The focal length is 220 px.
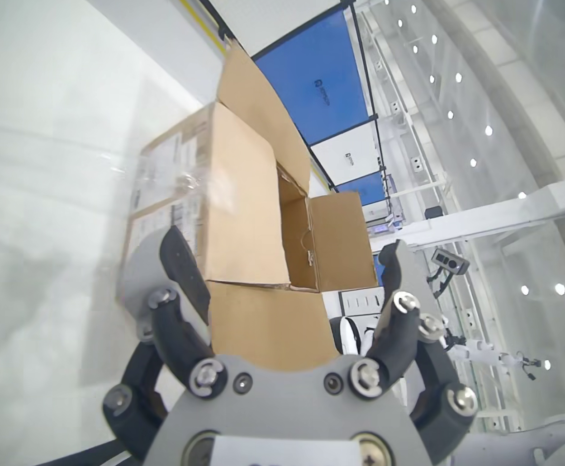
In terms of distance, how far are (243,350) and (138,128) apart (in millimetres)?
366

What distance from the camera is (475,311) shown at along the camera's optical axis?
4976 millimetres

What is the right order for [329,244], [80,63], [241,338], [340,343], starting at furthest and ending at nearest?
[340,343], [329,244], [80,63], [241,338]

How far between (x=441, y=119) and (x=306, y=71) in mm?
5273

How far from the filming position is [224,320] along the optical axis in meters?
0.199

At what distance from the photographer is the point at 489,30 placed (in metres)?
3.442

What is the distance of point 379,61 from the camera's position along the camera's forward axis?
5212 millimetres

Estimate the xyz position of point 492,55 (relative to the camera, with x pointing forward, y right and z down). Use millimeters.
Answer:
(3532, 4047, -3434)

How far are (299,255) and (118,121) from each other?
39.4 centimetres

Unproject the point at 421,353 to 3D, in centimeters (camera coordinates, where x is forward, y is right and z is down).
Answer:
(7.5, 5.0, 4.4)

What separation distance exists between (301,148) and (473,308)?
686.5cm

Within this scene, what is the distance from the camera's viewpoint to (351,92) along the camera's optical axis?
7.769 ft

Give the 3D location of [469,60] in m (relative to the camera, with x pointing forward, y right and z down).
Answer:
(4.027, 3.959, -3.678)

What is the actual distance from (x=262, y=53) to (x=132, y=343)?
2543 millimetres

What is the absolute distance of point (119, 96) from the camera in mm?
322

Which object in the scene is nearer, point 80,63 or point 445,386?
point 445,386

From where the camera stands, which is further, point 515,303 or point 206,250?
point 515,303

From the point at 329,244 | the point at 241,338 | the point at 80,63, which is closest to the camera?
the point at 241,338

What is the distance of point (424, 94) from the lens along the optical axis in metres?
5.498

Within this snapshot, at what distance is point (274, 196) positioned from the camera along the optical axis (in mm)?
341

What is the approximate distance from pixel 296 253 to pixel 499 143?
231.77 inches

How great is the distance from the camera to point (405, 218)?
17.995ft

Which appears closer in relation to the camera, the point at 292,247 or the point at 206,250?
the point at 206,250
